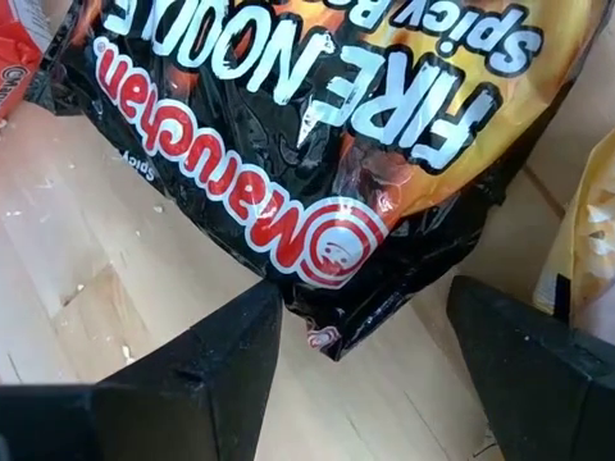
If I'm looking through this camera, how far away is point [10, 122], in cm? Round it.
16 cm from the camera.
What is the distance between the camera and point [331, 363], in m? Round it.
Maybe 0.12 m.
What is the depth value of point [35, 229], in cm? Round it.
Approximately 16 cm.
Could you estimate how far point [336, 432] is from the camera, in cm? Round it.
I'd estimate 12 cm.
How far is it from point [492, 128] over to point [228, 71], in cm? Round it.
Looks like 5 cm.
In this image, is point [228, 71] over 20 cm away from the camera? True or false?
False.
